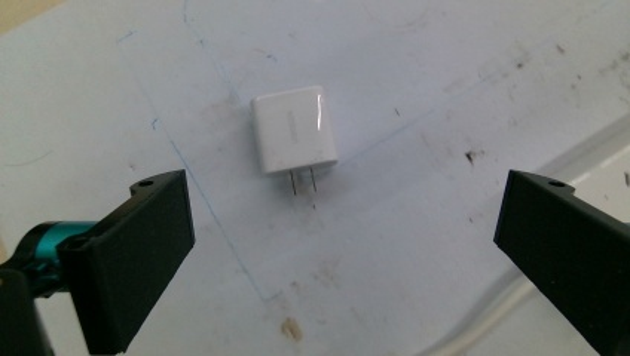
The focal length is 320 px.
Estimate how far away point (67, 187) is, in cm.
21.6
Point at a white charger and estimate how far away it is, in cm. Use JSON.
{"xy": [291, 117], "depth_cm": 19.3}
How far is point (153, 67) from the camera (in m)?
0.228
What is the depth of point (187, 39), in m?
0.230
